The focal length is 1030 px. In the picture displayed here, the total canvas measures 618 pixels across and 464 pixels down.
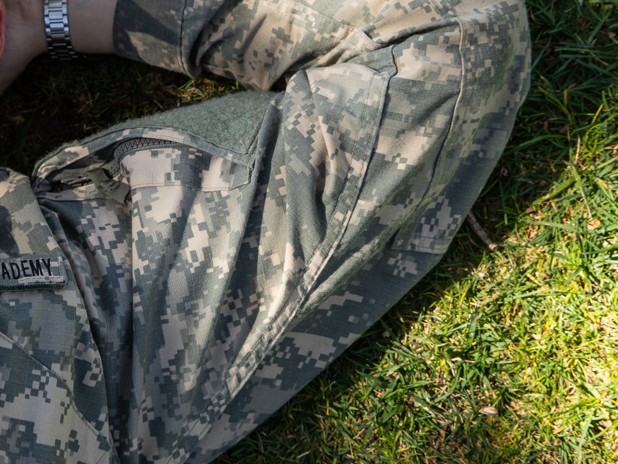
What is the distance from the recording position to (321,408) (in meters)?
3.33

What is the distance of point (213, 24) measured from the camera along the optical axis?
3109 millimetres

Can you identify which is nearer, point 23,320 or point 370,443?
point 23,320

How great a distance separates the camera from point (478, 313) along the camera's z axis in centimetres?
336

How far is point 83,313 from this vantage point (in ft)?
8.95

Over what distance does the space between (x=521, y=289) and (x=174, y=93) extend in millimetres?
1304

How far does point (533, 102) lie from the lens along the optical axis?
3.38m

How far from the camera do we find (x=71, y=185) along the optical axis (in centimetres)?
304

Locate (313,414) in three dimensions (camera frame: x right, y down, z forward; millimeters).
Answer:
(10, 579, 3330)

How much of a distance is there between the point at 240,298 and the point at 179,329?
7.5 inches

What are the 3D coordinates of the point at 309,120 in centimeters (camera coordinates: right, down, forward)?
(0, -31, 285)

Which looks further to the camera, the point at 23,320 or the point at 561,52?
the point at 561,52

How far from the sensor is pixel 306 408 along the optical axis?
3.33 meters

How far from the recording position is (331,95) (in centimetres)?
285

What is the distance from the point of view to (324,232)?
9.30 feet

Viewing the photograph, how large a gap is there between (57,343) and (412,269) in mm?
1099

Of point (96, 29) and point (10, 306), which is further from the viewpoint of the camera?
point (96, 29)

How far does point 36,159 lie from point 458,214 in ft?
4.74

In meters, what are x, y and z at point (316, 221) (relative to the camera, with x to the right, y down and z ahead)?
(0.02, -0.03, 2.81)

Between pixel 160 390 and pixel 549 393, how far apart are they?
125 centimetres

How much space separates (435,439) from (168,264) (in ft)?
3.55
